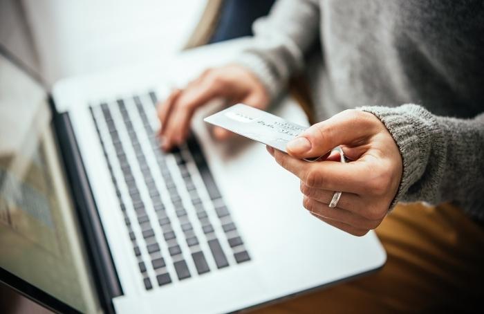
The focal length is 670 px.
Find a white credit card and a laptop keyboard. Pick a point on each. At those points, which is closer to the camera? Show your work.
White credit card: pixel (256, 126), depth: about 51.1 cm
Laptop keyboard: pixel (164, 197), depth: about 71.6 cm
Depths: 51.1 < 71.6
Closer: white credit card
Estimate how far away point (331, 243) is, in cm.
67.4
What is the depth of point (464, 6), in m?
0.63
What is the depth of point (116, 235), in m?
0.68
